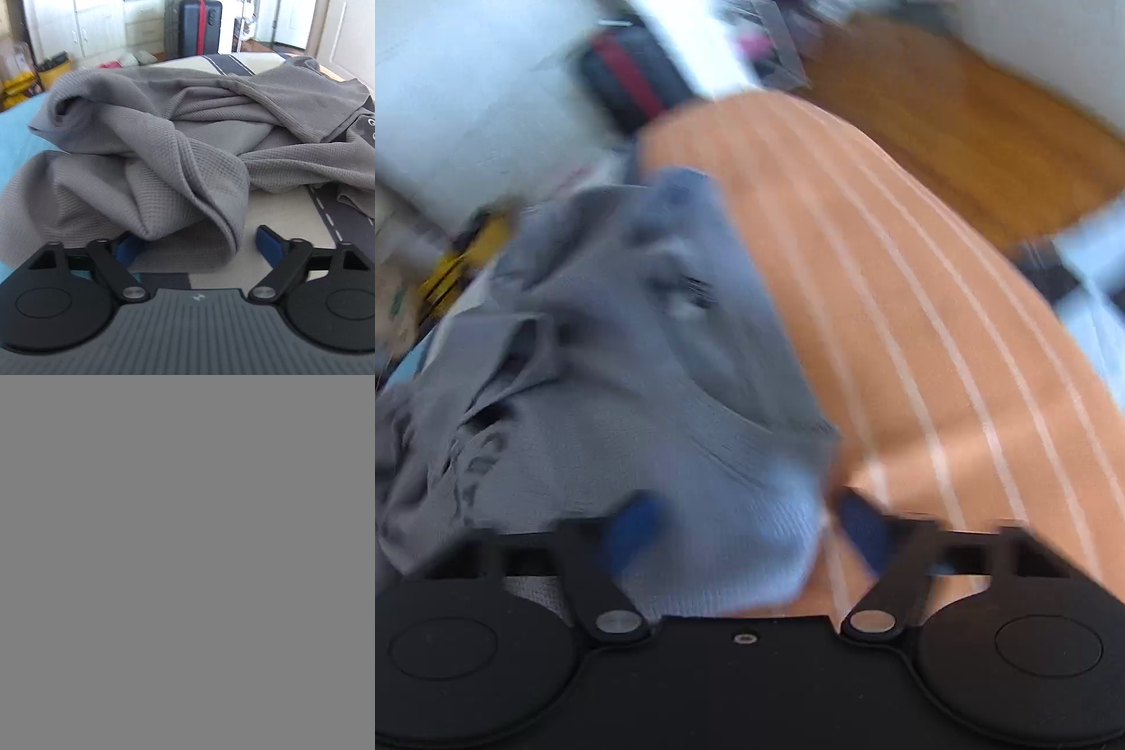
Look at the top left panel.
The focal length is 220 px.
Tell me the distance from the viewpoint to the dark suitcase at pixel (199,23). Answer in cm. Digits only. 76.8
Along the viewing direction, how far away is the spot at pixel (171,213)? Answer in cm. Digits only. 10.9
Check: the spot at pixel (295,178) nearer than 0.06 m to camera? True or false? False
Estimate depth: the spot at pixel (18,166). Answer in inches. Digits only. 8.2
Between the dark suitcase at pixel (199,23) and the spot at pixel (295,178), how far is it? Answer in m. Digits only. 0.931
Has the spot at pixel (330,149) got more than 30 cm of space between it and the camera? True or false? False
